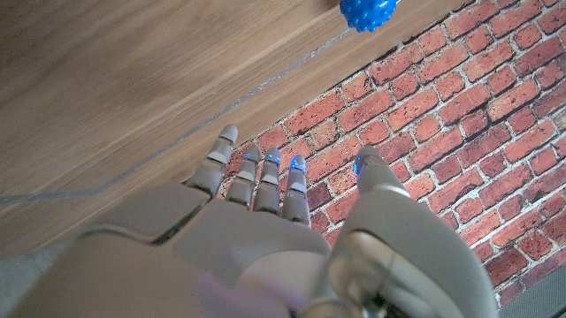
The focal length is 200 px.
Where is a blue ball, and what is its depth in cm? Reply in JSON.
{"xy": [366, 13], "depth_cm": 20.0}
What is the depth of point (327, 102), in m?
0.591
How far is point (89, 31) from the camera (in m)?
0.123
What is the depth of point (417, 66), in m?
0.609
